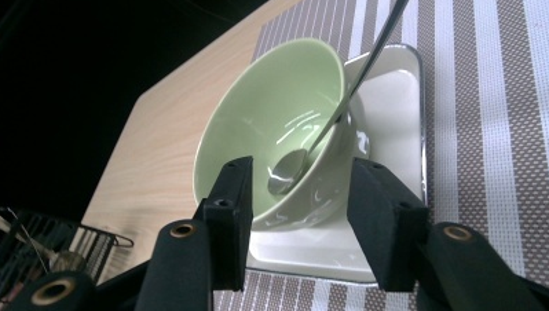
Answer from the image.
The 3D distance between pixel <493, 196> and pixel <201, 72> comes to 46.3 cm.
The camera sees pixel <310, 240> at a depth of 19.7 cm.
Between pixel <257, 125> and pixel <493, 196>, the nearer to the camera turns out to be pixel <493, 196>.
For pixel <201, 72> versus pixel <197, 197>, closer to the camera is pixel <197, 197>.
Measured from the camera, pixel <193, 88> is 50.3 cm away.
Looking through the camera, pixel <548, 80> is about 14.3 cm away.
